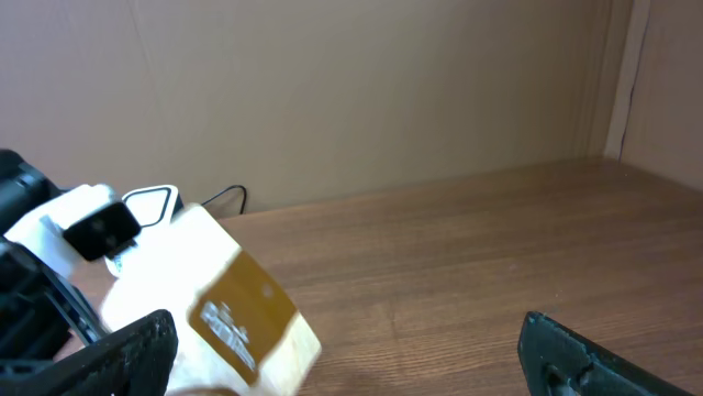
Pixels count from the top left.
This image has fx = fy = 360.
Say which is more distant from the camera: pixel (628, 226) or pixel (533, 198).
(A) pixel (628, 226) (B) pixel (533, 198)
(B) pixel (533, 198)
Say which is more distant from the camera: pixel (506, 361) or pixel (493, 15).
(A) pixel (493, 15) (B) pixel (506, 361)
(A) pixel (493, 15)
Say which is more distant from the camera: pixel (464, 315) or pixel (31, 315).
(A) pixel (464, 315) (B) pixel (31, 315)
(A) pixel (464, 315)
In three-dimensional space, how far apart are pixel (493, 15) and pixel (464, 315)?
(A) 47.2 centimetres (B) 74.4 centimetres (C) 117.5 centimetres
(A) 47.2 centimetres
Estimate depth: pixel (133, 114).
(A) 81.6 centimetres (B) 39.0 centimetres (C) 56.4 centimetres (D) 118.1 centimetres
(C) 56.4 centimetres
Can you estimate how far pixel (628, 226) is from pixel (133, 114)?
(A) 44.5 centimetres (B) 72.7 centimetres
(B) 72.7 centimetres
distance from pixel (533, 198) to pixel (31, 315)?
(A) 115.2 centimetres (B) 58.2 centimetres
(B) 58.2 centimetres
